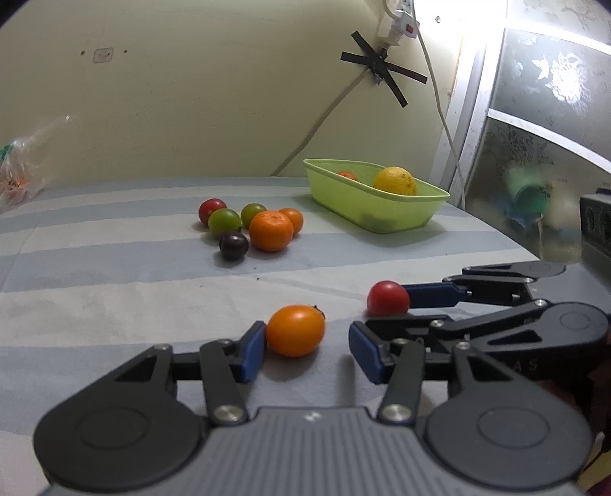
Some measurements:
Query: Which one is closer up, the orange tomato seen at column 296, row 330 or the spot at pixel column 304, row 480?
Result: The spot at pixel column 304, row 480, I think.
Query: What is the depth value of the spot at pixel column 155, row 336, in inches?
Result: Depth: 5.9 inches.
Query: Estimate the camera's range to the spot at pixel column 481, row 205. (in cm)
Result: The spot at pixel column 481, row 205 sits about 64.9 centimetres away.
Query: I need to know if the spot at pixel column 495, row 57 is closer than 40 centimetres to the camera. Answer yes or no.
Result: no
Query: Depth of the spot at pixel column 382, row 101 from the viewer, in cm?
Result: 53.1 centimetres from the camera.
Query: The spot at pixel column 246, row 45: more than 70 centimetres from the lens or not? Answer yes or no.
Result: no
